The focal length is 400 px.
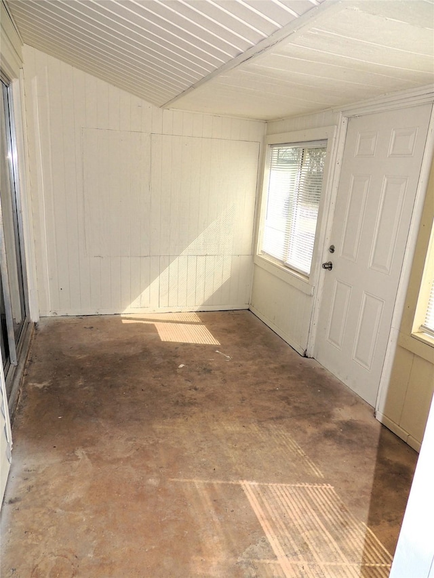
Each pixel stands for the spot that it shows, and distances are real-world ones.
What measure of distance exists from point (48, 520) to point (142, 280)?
3149 millimetres

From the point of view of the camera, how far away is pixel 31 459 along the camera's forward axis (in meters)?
2.44

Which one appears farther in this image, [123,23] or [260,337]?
[260,337]

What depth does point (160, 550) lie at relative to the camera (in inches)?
75.4

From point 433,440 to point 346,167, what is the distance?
10.5 ft

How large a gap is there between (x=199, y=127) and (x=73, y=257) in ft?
6.80

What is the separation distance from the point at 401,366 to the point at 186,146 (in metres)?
3.30

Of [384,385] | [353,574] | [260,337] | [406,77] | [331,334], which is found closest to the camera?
[353,574]

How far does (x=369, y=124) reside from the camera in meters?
3.20

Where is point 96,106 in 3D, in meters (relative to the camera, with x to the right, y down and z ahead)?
(-1.27, -1.92, 4.26)

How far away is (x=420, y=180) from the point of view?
269 centimetres

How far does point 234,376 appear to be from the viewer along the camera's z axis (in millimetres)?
3611

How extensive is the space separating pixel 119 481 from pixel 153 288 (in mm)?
2907

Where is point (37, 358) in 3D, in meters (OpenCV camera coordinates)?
(-1.64, 0.63, 3.69)

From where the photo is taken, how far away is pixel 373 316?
3.17 meters

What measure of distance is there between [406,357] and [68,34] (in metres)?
3.50

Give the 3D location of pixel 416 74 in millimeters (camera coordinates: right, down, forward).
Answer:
(1148, -1236, 2324)

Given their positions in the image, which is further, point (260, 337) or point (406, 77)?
point (260, 337)

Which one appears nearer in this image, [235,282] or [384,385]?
[384,385]

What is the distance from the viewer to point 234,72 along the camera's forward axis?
2619mm

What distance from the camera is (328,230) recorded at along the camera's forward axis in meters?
3.72

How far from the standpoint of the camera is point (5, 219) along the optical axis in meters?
3.26

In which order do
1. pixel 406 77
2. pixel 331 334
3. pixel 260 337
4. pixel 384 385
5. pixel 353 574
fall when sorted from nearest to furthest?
pixel 353 574 < pixel 406 77 < pixel 384 385 < pixel 331 334 < pixel 260 337
